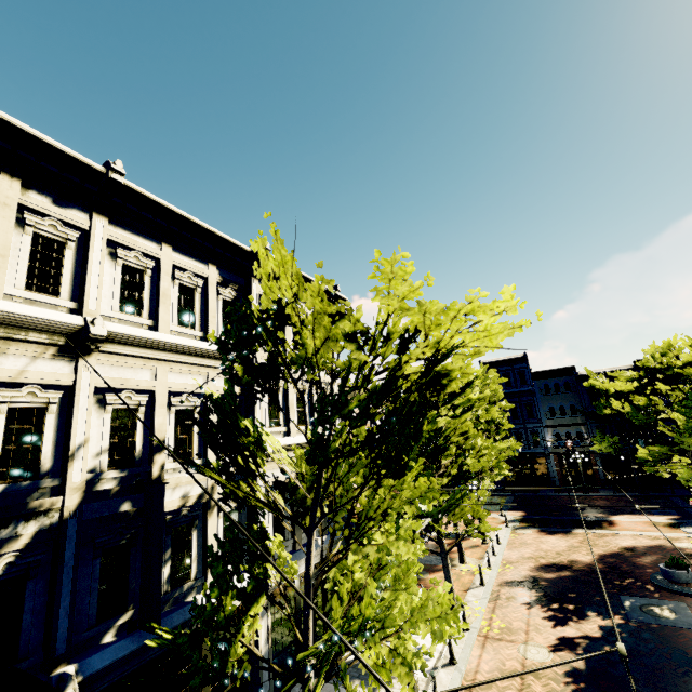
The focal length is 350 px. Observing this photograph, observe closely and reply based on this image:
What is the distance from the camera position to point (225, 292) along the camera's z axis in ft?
38.9

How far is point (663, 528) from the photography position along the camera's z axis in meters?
21.7

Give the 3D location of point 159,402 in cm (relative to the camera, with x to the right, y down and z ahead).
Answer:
(-483, 147, 896)

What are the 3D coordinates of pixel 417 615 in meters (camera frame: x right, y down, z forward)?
(1.41, 5.28, 6.77)

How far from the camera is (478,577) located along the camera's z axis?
55.6 ft

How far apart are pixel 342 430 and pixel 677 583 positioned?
18.2 meters

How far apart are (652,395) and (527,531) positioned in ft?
38.9

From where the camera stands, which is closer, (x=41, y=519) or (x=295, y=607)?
(x=41, y=519)

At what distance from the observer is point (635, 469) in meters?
31.1

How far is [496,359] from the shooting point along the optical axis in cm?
4147

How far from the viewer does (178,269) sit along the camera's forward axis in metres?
10.5

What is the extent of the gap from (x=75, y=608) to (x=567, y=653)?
14.2 m

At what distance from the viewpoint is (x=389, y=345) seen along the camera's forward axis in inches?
257

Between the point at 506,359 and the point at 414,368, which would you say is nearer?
the point at 414,368

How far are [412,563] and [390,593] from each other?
0.75 metres

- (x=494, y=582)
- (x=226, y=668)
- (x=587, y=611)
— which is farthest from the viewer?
(x=494, y=582)

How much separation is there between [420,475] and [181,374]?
9528 millimetres

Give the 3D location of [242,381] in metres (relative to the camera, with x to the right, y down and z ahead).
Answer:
(-2.31, 0.79, 7.73)

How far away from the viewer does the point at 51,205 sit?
304 inches

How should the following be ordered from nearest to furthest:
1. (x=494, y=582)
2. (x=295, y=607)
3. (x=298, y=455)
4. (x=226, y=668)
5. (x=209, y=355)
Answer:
(x=226, y=668) < (x=298, y=455) < (x=209, y=355) < (x=295, y=607) < (x=494, y=582)

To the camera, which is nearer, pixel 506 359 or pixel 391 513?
pixel 391 513

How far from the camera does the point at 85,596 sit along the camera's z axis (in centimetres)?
703

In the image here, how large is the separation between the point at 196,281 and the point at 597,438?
125ft
